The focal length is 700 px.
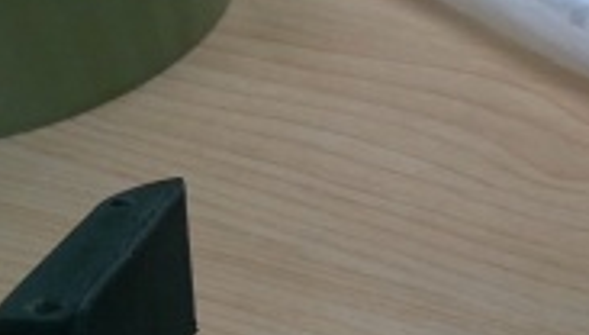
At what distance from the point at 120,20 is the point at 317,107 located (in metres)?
0.066

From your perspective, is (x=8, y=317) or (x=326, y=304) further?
(x=326, y=304)

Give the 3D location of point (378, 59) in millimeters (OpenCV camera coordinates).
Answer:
(28, -36, 230)

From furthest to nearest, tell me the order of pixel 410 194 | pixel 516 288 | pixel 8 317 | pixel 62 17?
pixel 62 17 > pixel 410 194 > pixel 516 288 > pixel 8 317

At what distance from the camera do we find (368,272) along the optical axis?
0.540ft

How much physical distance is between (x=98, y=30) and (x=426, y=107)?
0.335ft

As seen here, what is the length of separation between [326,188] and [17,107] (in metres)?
0.102

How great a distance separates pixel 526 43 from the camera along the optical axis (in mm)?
224

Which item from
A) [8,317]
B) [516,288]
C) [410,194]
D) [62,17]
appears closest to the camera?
[8,317]

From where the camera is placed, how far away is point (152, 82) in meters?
0.240

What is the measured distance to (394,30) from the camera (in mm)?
242

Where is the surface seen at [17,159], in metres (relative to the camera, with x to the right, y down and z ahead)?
(-0.082, -0.002, 0.219)

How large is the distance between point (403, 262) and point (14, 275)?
9.7cm

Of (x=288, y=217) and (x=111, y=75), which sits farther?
(x=111, y=75)

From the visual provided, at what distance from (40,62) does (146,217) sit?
0.146m

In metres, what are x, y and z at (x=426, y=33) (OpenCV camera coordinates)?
(0.046, -0.046, 0.238)

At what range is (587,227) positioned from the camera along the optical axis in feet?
0.538

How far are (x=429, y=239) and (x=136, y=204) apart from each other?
0.312ft

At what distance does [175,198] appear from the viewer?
9.5 centimetres

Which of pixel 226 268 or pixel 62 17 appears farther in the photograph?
pixel 62 17

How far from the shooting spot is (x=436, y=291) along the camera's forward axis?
15.7 centimetres

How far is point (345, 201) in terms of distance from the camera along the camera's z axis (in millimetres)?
184

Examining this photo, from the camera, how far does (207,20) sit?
0.253m
